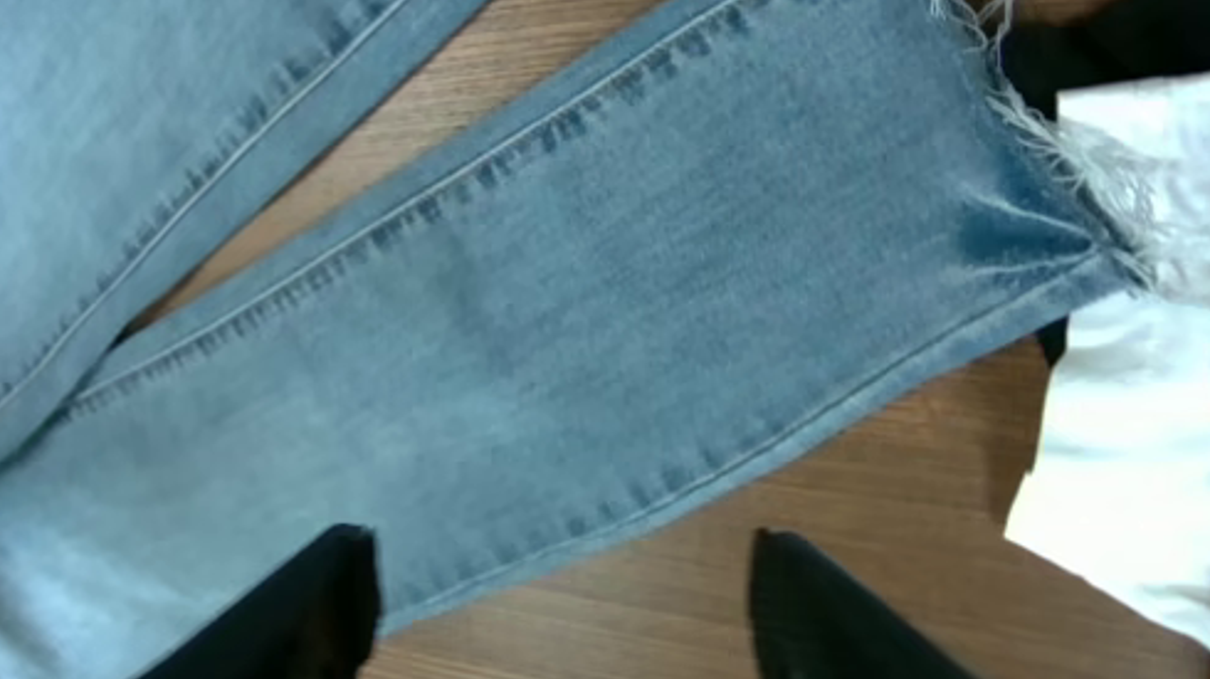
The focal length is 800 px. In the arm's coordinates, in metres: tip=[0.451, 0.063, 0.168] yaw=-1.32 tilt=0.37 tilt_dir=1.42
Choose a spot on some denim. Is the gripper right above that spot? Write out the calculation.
Denim: at (754, 223)
Where the gripper would land: (754, 234)
Gap right in the image ≈ -0.001 m
Gap up in the image ≈ 0.004 m
Image right, in the arm's axes = (cos(yaw), sin(yaw)) = (cos(-1.32), sin(-1.32)) = (0.248, -0.969)
Image up, in the arm's axes = (-sin(yaw), cos(yaw)) = (0.969, 0.248)
Move = gap right × image right + gap up × image up = -0.001 × (0.248, -0.969) + 0.004 × (0.969, 0.248) = (0.004, 0.002) m
Target = tip + move = (0.451, 0.063) + (0.004, 0.002) = (0.455, 0.065) m
Distance to move = √(0.004² + 0.002²) = 0.004 m
Lined up (within 0.02 m)? 0.004 < 0.02, so yes
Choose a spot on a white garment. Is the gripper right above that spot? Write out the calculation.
White garment: at (1189, 499)
Where the gripper would land: (754, 234)
Gap right in the image ≈ 0.121 m
Gap up in the image ≈ -0.056 m
Image right, in the arm's axes = (cos(yaw), sin(yaw)) = (cos(-1.32), sin(-1.32)) = (0.248, -0.969)
Image up, in the arm's axes = (-sin(yaw), cos(yaw)) = (0.969, 0.248)
Move = gap right × image right + gap up × image up = 0.121 × (0.248, -0.969) + (-0.056) × (0.969, 0.248) = (-0.024, -0.131) m
Target = tip + move = (0.451, 0.063) + (-0.024, -0.131) = (0.427, -0.068) m
Distance to move = √((-0.024)² + (-0.131)²) = 0.133 m
Lined up (within 0.02 m)? 0.133 ≥ 0.02, so no
